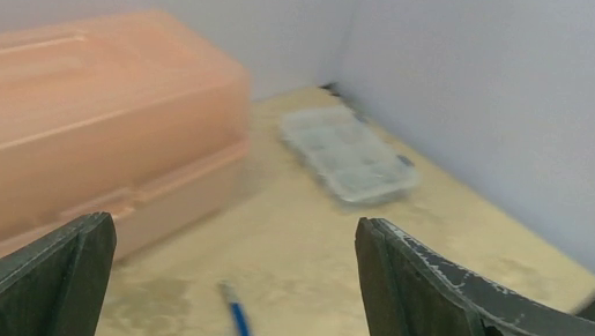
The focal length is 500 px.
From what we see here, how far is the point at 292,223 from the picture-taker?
67.9 cm

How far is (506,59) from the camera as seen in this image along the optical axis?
768 millimetres

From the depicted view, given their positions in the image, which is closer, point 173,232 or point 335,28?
point 173,232

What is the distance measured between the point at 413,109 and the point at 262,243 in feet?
1.418

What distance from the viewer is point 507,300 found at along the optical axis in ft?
0.293

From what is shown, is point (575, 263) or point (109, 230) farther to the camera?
point (575, 263)

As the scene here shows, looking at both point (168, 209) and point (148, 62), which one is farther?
point (168, 209)

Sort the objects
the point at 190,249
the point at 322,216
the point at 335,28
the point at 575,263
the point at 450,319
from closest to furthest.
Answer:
the point at 450,319
the point at 190,249
the point at 322,216
the point at 575,263
the point at 335,28

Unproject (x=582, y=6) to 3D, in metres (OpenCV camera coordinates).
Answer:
(0.376, -0.214, 0.673)

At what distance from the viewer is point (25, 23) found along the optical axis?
530 mm

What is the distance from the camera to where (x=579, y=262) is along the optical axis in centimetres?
78.9

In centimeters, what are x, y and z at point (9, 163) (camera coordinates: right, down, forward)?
(-23.2, -0.3, 38.1)

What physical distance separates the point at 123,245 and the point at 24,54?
0.733ft

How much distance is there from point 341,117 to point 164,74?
0.404m

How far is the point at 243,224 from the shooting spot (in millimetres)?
655

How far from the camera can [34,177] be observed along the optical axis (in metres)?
0.403

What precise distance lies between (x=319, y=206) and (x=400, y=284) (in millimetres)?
609

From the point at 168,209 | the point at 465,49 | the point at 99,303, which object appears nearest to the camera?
the point at 99,303

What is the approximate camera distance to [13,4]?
0.509 metres

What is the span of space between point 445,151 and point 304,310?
455mm

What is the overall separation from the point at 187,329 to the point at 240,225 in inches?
6.58

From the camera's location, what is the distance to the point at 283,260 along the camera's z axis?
0.624m

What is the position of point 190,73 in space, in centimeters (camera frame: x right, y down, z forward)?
(-11.4, -10.0, 51.3)
